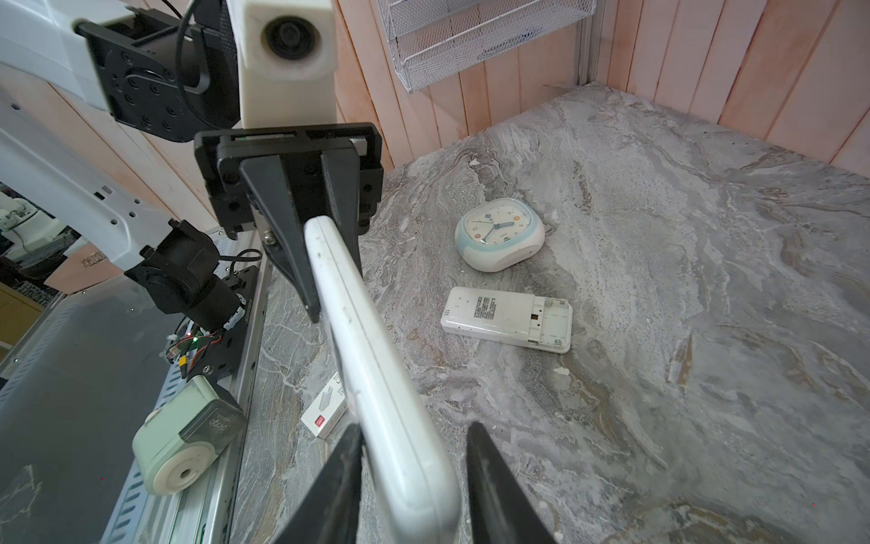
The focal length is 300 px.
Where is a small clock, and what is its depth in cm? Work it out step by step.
Pixel: (500, 231)
Edge pixels: (459, 252), (537, 216)
Apparent span = √((537 − 459)² + (252 − 216)²) = 86 px
Actual span ≈ 10.1 cm
Depth = focal length × actual span / apparent span = 300 × 10.1 / 86 = 35.2 cm
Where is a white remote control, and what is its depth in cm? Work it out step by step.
Pixel: (524, 320)
Edge pixels: (446, 305), (570, 328)
Apparent span = √((570 − 446)² + (328 − 305)²) = 126 px
Actual span ≈ 12.7 cm
Depth = focal length × actual span / apparent span = 300 × 12.7 / 126 = 30.2 cm
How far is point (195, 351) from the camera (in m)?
0.438
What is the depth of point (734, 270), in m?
0.291
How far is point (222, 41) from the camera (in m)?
0.188
